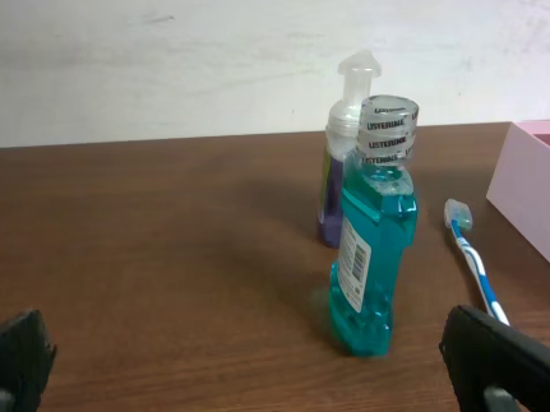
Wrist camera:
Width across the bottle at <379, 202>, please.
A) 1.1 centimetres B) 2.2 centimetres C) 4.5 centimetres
C)
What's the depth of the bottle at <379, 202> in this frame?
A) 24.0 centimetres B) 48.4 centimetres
A)
